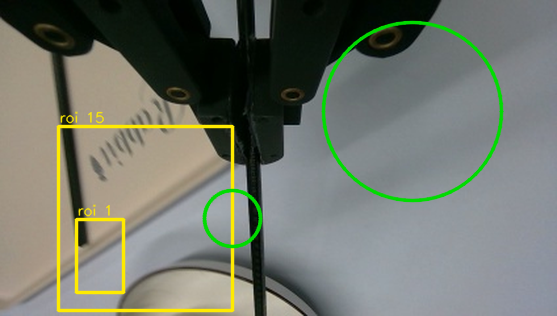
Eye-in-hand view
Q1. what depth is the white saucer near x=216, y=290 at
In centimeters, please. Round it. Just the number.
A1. 23

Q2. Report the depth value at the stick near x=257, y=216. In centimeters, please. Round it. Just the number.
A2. 11

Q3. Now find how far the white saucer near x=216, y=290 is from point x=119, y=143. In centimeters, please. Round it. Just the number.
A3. 14

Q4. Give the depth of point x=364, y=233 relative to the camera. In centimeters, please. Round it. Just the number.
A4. 19

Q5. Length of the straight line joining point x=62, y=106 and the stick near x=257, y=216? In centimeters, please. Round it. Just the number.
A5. 18

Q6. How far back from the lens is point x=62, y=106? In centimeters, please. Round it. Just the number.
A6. 19

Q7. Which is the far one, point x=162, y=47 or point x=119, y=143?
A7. point x=119, y=143

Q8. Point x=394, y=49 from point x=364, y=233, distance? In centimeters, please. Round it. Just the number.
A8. 16

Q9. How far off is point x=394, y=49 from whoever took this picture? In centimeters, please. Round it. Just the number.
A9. 6

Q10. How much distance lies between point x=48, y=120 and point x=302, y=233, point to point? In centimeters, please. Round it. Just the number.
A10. 20

